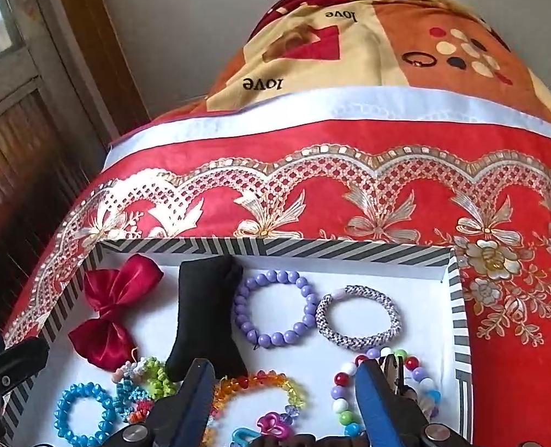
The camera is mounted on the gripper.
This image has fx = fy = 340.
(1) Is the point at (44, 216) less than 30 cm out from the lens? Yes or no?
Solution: no
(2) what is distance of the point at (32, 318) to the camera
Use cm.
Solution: 31 cm or so.
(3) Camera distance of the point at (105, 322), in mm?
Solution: The point at (105, 322) sits about 253 mm away.
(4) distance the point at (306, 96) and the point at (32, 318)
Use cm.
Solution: Approximately 42 cm.
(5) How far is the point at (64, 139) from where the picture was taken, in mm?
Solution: About 572 mm.
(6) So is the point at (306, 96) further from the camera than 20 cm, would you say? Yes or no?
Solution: yes
